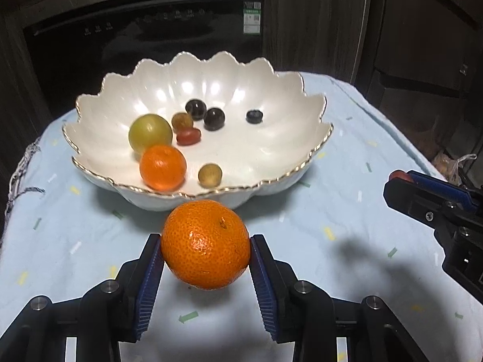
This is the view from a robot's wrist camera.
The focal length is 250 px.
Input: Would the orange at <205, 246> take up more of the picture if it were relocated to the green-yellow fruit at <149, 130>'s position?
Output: no
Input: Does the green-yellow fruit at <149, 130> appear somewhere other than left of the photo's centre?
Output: no
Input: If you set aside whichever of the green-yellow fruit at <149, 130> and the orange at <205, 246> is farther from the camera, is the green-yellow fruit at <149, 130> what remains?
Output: no
